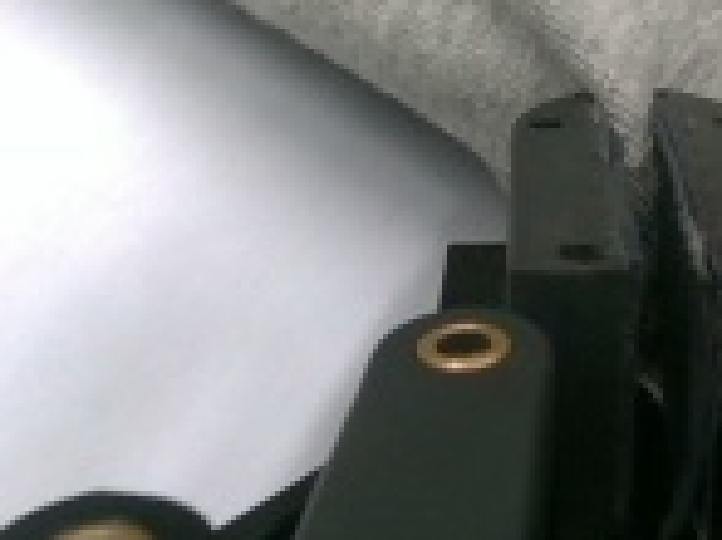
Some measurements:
Prompt: Quick one: the point at (380,400) or the point at (429,36), which is farther out from the camera?
Options: the point at (429,36) | the point at (380,400)
Response: the point at (429,36)

Prompt: Quick one: the point at (719,218) or the point at (685,22), which is farther out from the camera?
Options: the point at (685,22) | the point at (719,218)
Response: the point at (685,22)

Prompt: Quick one: the point at (557,110) or the point at (547,311), which is farther out from the camera?
Options: the point at (557,110) | the point at (547,311)
Response: the point at (557,110)

Prompt: what is distance of the point at (586,390) to the camera
Options: 5 centimetres | 3 centimetres | 9 centimetres
Response: 9 centimetres

Prompt: Report the point-to-point distance between the point at (685,22) and the point at (719,218).
Options: 5 centimetres | 2 centimetres
Response: 5 centimetres

